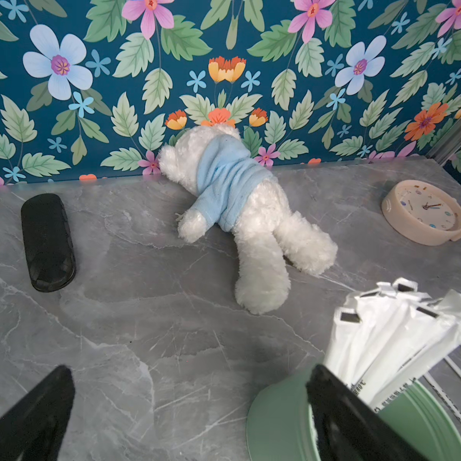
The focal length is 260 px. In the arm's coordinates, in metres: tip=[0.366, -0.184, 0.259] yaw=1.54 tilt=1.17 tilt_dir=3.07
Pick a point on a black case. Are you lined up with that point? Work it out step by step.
Black case: pixel (46, 241)
Going straight down, the gripper lands at: (172, 435)
Offset right in the picture: about -0.191 m
Offset up in the picture: about 0.204 m
Picture right, in the arm's axes = (cos(yaw), sin(yaw)) = (cos(1.54), sin(1.54)) = (0.031, 1.000)
Picture up, in the arm's axes = (-sin(yaw), cos(yaw)) = (-1.000, 0.031)
Move = offset right * picture right + offset up * picture up = -0.191 * (0.031, 1.000) + 0.204 * (-1.000, 0.031) = (-0.210, -0.185) m
Target = tip + move = (0.366, -0.184) + (-0.210, -0.185) = (0.156, -0.369) m
Distance to move = sqrt((-0.210)^2 + (-0.185)^2) = 0.280 m
Lined up (within 0.02 m)? 0.280 >= 0.02, so no
